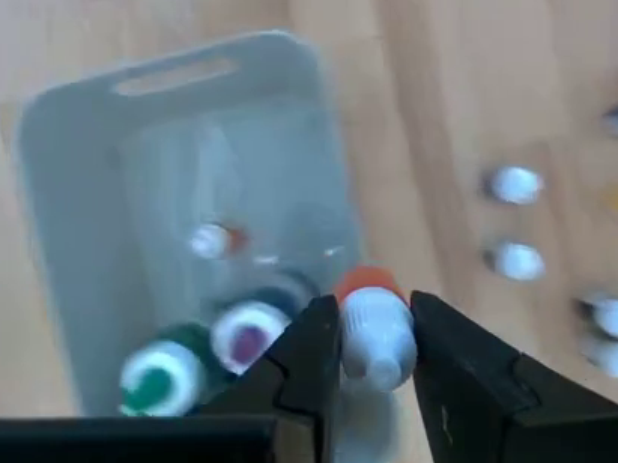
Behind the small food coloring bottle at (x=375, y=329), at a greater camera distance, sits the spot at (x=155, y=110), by 0.200 metres.
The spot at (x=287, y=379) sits 0.068 metres from the camera.
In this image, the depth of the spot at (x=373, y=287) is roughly 0.104 metres.
